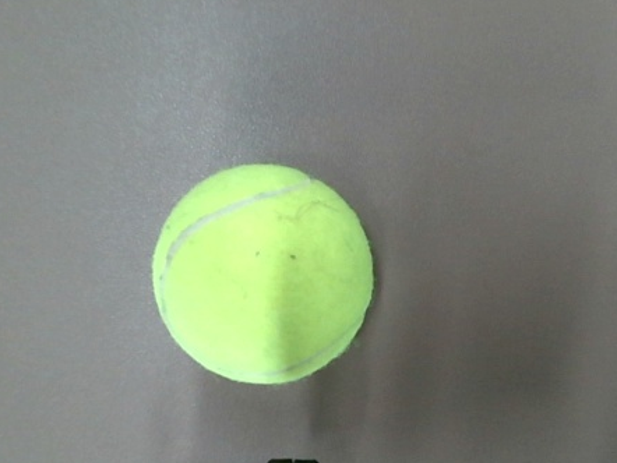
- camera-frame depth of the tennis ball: 5.6 inches.
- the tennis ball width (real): 2.5 inches.
